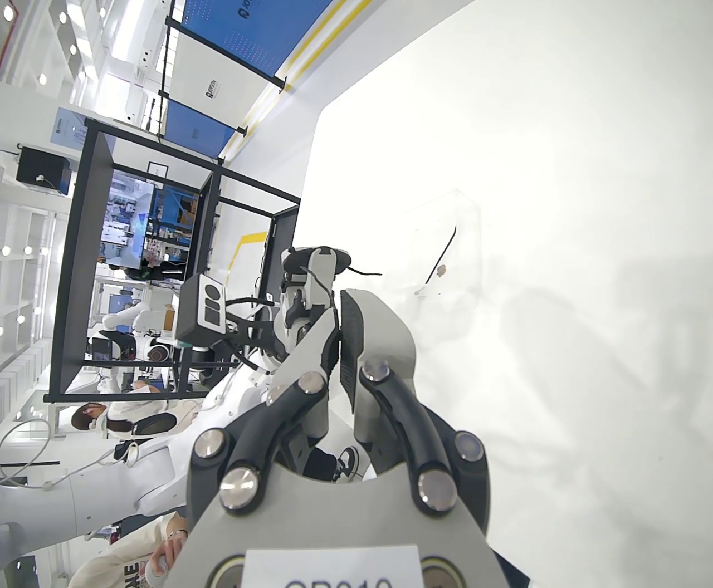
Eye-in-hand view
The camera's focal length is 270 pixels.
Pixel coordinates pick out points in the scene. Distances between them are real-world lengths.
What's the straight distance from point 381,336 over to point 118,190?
Roughly 4553 millimeters.
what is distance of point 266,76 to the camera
Estimated at 2640 millimeters.
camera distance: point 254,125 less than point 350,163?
No
